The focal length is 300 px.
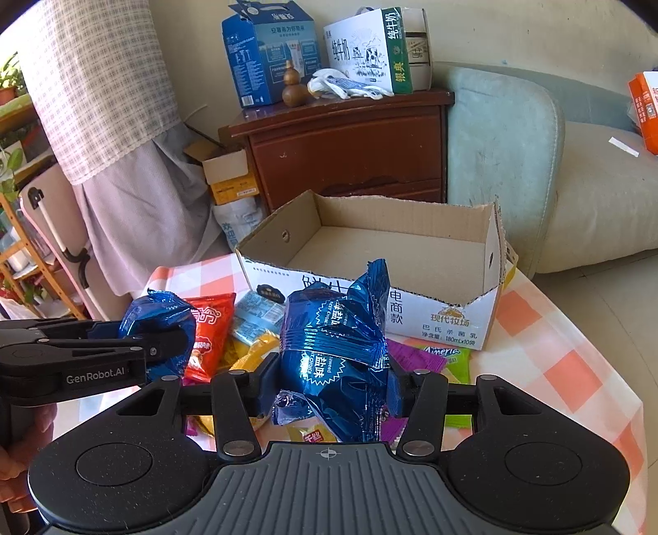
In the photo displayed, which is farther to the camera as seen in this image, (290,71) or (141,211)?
(141,211)

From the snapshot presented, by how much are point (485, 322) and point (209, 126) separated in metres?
1.01

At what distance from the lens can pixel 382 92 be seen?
0.52m

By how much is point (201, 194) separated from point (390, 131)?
1.678ft

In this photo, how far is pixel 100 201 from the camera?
584 mm

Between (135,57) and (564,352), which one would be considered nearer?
(564,352)

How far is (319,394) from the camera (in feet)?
0.36

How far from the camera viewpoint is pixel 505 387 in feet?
0.25

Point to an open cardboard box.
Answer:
[490,264]

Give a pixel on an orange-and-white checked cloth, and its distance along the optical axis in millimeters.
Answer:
[564,350], 257 millimeters

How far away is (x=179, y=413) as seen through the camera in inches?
2.78

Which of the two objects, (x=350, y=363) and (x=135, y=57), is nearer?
(x=350, y=363)

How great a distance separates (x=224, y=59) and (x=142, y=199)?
0.53 metres

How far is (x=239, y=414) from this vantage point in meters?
0.07

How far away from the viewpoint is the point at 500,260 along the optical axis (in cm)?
25.7

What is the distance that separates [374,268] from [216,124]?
39.48 inches

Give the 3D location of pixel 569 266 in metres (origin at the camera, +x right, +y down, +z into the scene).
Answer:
(0.531, -0.041, 0.528)

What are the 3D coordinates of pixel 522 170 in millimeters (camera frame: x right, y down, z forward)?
(313, -186, 404)

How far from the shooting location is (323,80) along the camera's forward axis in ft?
1.84
